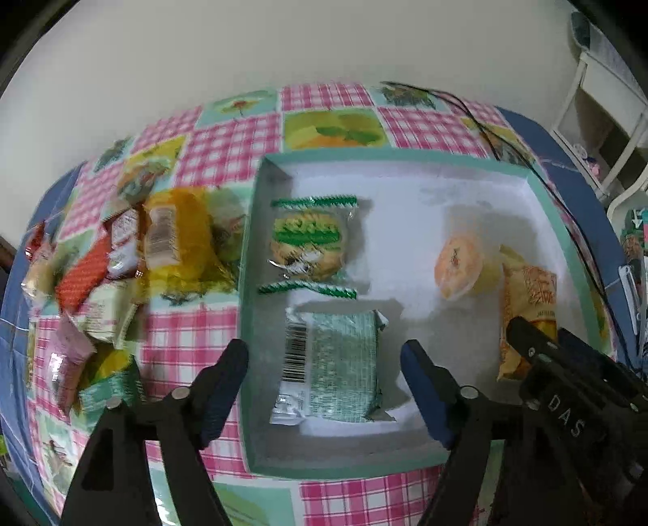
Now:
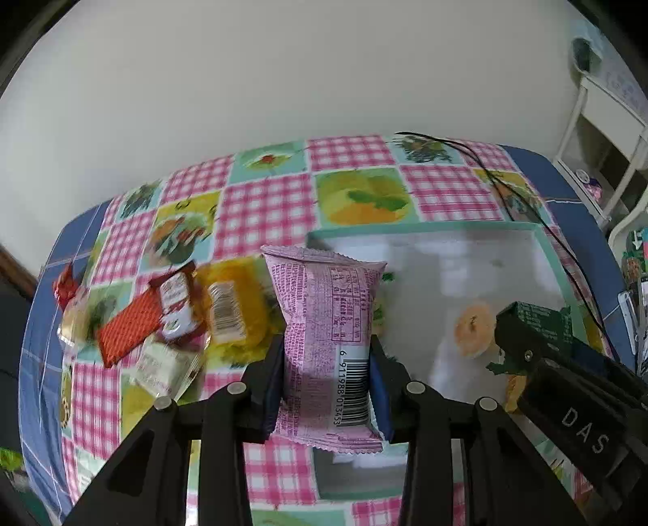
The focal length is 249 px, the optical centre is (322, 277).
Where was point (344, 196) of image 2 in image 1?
[312, 130]
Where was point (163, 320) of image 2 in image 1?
[109, 256]
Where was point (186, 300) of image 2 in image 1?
[133, 235]
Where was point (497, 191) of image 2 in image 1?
[486, 140]
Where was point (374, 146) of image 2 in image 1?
[351, 90]
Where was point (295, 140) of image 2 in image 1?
[269, 88]
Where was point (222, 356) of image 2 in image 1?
[163, 294]
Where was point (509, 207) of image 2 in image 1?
[499, 156]
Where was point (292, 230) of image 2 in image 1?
[252, 162]
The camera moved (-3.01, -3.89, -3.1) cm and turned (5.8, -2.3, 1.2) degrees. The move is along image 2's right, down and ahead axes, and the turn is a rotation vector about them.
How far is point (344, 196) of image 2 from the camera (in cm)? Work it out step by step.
Match in image 1: (312, 130)
Lens distortion: too large to triangulate
Estimated depth ≈ 28.4 cm
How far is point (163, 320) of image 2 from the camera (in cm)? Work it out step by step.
Match in image 1: (109, 256)
Lens distortion: too large to triangulate
Estimated depth ≈ 20.1 cm
